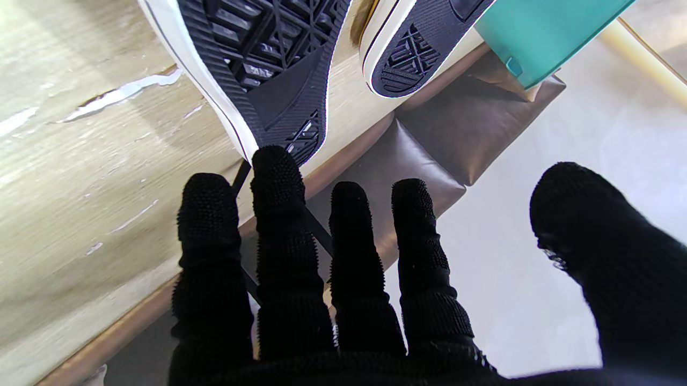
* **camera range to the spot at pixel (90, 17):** 0.112 metres
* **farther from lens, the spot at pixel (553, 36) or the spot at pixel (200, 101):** the spot at pixel (553, 36)
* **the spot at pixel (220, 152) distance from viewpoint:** 0.260 metres
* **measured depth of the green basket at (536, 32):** 0.349 metres
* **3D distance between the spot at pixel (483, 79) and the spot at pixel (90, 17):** 0.688 metres
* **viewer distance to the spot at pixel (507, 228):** 0.557 metres
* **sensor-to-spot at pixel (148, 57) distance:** 0.142 metres
